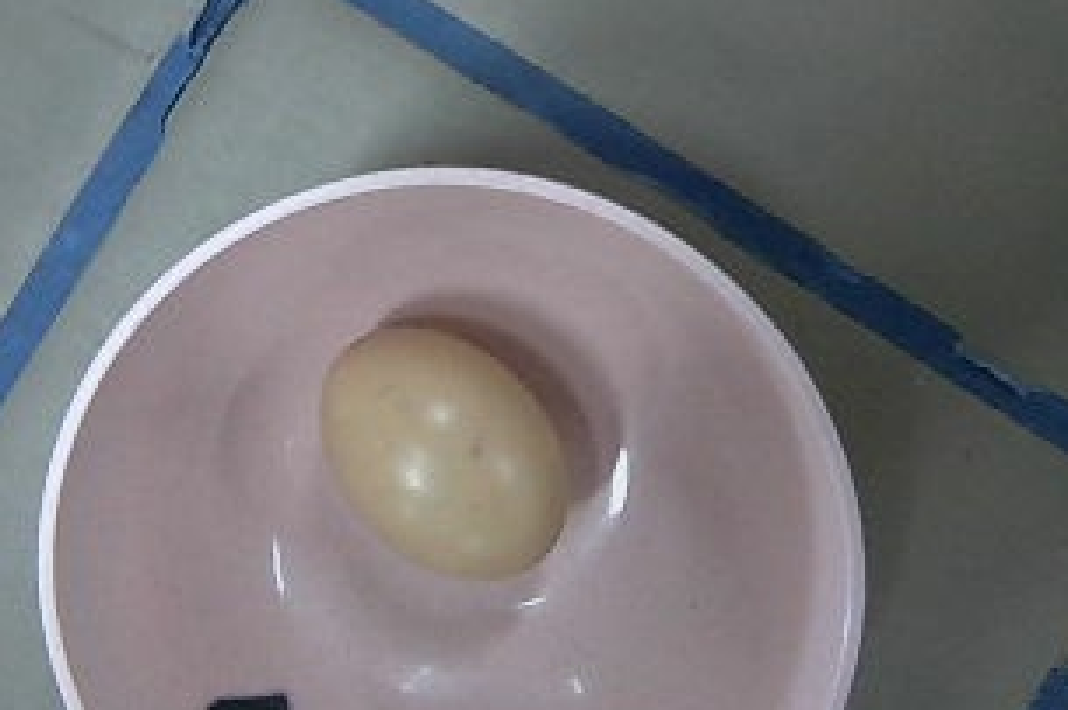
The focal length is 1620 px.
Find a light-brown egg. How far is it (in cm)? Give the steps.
Position in the image: (442, 449)
Endpoints: (344, 352), (544, 552)
Apparent span = √((544 − 344)² + (552 − 352)²) = 283 px
Actual span ≈ 5.8 cm
Distance = focal length × actual span ÷ apparent span = 1620 × 5.8 ÷ 283 = 33.2 cm
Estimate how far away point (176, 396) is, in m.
0.313
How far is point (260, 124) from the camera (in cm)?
35.3
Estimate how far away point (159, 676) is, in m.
0.308
